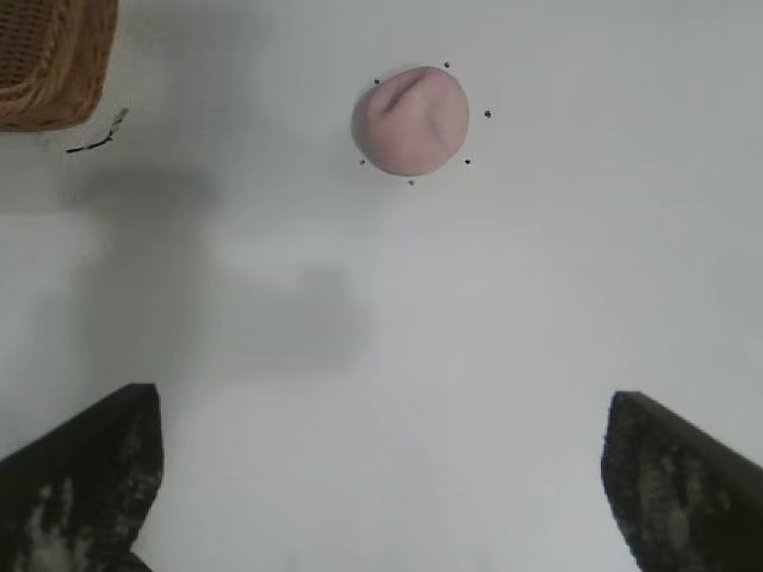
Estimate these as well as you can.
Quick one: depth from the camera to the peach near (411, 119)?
362 mm
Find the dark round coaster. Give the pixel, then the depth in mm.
no dark round coaster in this image
